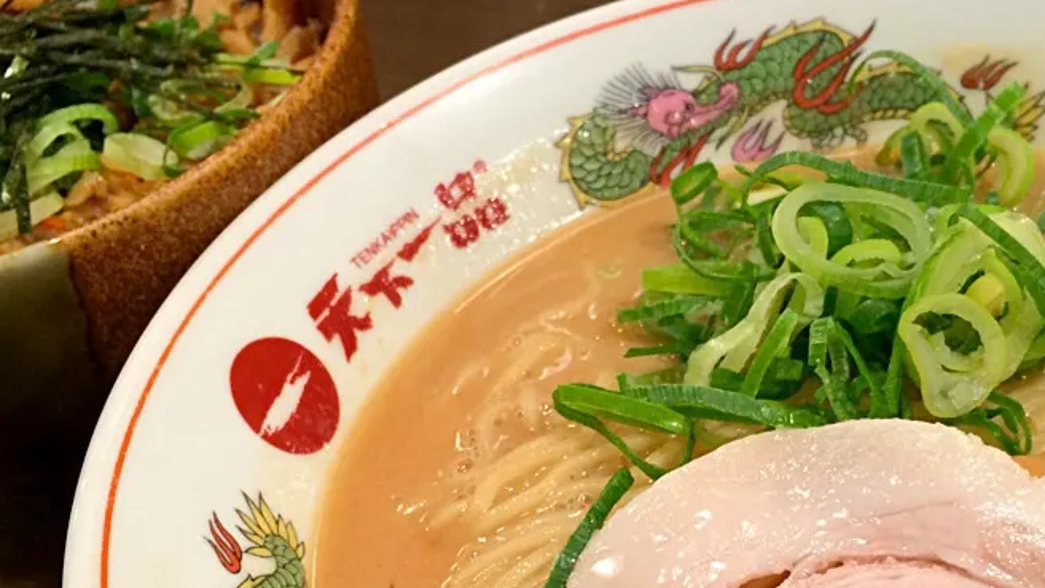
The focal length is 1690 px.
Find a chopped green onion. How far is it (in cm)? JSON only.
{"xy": [725, 405], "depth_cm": 22.0}
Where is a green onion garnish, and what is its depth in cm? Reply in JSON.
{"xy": [848, 294], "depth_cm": 22.3}
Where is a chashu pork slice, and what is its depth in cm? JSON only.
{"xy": [825, 525], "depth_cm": 21.2}
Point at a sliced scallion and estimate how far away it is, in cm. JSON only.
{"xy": [579, 545], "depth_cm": 21.4}
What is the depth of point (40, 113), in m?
0.245
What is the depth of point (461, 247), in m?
0.252
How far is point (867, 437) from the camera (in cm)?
21.4
